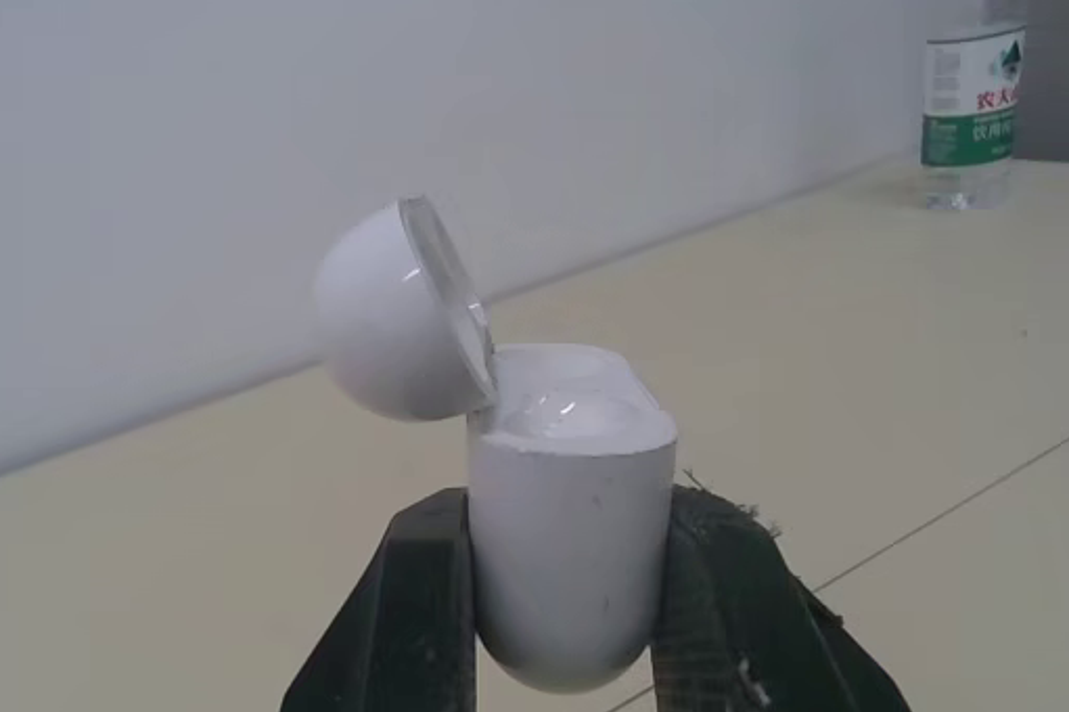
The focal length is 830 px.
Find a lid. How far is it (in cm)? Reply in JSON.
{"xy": [404, 338], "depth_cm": 7.4}
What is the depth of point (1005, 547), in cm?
29.1
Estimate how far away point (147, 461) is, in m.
0.53
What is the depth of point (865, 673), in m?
0.07
